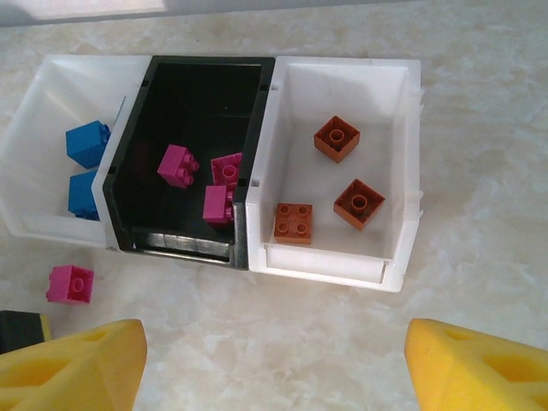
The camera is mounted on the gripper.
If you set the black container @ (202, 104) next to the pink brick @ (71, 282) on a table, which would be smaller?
pink brick
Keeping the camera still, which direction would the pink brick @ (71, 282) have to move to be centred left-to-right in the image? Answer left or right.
right
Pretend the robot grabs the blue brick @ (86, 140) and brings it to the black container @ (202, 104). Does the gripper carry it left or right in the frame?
right
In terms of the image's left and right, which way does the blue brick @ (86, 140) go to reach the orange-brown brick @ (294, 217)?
right
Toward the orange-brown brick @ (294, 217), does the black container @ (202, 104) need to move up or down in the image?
down
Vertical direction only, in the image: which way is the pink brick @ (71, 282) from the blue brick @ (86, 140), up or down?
down
